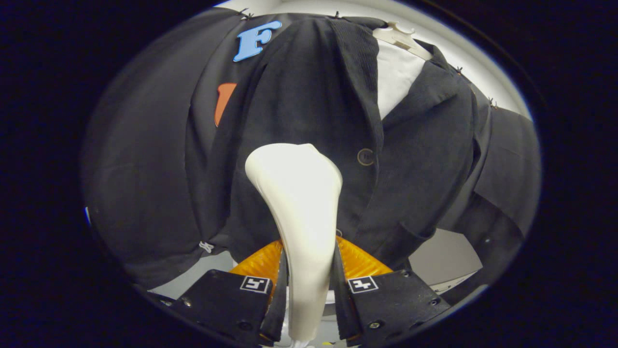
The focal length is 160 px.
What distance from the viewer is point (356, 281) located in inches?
2.59

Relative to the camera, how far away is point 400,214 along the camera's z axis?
7.19 inches

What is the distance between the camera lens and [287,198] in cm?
12.0

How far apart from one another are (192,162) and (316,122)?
30.93 inches

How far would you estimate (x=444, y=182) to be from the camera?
166mm

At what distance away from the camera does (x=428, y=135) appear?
15.3cm

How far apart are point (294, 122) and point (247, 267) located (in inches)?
6.38

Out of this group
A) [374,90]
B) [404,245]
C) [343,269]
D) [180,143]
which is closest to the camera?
[343,269]

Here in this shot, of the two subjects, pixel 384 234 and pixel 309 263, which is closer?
pixel 309 263

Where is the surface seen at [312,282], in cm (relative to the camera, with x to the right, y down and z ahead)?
(-0.1, 8.7, 9.4)

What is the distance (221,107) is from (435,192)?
0.818 meters

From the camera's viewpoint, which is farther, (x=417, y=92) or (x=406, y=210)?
(x=406, y=210)

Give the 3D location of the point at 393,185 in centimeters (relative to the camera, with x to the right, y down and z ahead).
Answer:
(9.8, 0.7, 17.4)

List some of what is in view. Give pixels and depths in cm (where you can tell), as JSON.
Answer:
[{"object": "white hanger", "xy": [403, 38]}, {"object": "sleeve", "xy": [451, 154]}, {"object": "dark jacket", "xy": [313, 111], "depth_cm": 16.0}, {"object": "white shirt", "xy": [397, 80], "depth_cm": 14.3}, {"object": "white garment steamer", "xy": [299, 203], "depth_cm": 11.9}]

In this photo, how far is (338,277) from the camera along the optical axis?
0.077 m

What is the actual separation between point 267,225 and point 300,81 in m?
0.214

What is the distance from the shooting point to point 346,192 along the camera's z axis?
6.91 inches

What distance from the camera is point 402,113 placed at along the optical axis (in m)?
0.138
